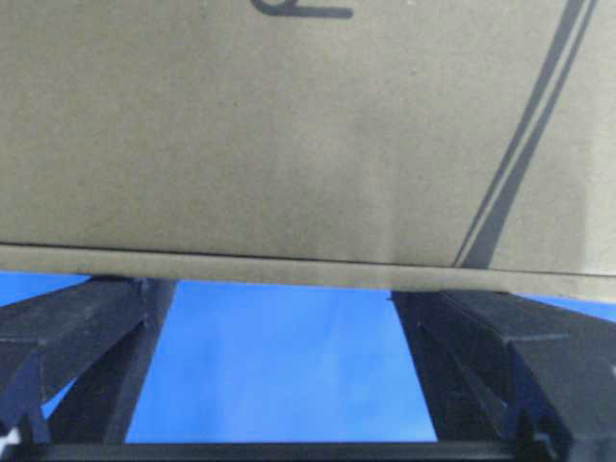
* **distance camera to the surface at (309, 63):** 11.3 cm
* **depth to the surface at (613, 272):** 12.1 cm
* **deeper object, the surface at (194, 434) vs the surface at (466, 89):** The surface at (194, 434)
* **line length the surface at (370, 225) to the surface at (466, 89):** 3.1 cm
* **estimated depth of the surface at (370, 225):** 11.9 cm
